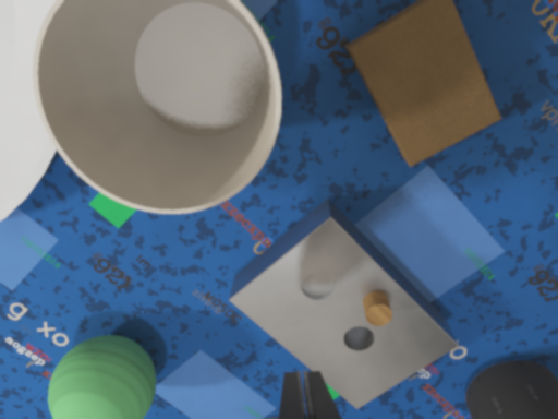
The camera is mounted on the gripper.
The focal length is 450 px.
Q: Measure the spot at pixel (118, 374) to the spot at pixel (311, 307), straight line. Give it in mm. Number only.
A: 104
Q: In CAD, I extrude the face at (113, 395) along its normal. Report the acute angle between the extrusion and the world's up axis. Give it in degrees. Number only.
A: 49
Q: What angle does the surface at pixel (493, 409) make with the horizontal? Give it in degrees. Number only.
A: 90
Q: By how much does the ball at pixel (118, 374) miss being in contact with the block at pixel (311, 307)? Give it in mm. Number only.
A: 63
